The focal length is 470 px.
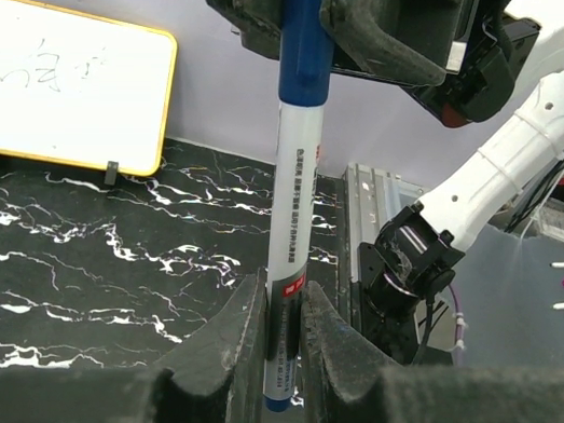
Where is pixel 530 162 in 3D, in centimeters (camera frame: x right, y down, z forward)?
(23.8, -4.7, 44.3)

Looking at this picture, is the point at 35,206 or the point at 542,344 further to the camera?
the point at 542,344

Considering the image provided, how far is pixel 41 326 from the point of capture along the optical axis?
45.3cm

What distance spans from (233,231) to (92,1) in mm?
373

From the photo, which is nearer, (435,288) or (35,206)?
(435,288)

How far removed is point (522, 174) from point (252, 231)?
331mm

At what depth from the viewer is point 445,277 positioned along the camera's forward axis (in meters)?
0.473

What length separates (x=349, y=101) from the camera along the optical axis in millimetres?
721

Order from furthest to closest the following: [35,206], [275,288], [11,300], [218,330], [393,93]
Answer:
[393,93]
[35,206]
[11,300]
[275,288]
[218,330]

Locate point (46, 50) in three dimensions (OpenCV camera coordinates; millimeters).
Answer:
(-304, -208, 613)

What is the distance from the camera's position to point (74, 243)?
53.7 centimetres

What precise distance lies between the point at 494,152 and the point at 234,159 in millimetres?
395

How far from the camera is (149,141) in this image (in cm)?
62.3

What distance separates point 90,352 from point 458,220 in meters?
0.386

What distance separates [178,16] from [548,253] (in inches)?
27.24

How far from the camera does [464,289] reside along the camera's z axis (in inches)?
25.63

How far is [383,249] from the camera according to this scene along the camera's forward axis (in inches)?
20.04

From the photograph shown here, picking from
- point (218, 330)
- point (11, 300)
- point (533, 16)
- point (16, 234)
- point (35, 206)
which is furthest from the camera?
point (35, 206)

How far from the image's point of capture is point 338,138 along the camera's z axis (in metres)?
0.766

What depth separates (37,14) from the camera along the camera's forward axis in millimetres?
619

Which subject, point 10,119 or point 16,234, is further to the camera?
point 10,119

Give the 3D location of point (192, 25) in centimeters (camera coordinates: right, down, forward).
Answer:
(-12.4, -25.8, 66.0)

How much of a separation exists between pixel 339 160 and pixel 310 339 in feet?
2.339
